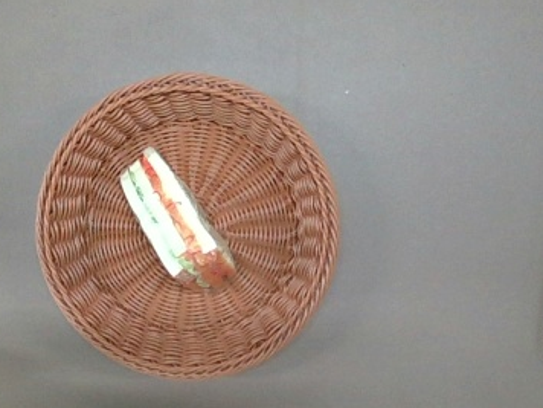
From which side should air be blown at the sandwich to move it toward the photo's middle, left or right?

Left

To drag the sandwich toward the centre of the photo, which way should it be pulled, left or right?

Right

